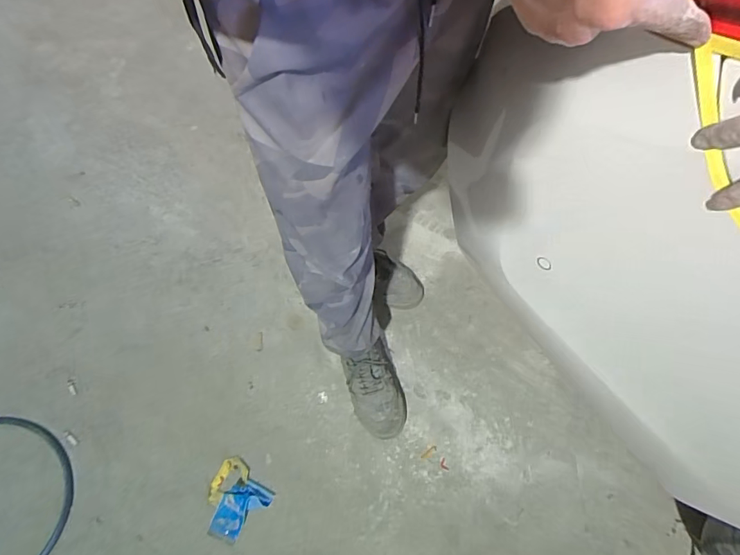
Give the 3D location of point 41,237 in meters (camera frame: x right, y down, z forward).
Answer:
(-0.816, -0.098, 1.107)

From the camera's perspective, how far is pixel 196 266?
1.10 meters

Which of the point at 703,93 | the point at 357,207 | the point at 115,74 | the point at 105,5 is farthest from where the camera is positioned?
the point at 105,5

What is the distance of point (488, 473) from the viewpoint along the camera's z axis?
93.3 centimetres

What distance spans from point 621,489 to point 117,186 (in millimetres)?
1400

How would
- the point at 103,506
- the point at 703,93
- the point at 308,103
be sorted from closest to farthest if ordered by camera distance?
1. the point at 703,93
2. the point at 308,103
3. the point at 103,506

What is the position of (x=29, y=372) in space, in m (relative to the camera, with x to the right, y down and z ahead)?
(-0.729, 0.203, 0.956)

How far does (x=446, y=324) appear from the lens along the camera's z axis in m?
1.06

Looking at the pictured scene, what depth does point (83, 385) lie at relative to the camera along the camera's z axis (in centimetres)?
94.6

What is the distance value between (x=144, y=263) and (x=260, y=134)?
2.504 ft

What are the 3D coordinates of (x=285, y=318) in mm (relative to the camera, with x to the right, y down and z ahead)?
(-198, 97, 1048)

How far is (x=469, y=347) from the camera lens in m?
1.04

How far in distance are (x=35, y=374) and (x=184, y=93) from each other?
85.5cm

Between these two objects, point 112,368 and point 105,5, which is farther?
point 105,5

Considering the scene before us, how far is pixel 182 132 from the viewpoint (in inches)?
49.97

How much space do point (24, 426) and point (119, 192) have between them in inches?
23.41

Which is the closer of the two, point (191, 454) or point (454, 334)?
point (191, 454)

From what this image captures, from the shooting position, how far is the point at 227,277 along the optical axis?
42.51 inches

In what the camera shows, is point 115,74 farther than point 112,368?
Yes

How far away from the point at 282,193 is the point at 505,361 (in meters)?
0.71

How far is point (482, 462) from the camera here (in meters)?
0.94

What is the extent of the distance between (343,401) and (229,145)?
777 mm

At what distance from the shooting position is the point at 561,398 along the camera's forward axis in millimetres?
992
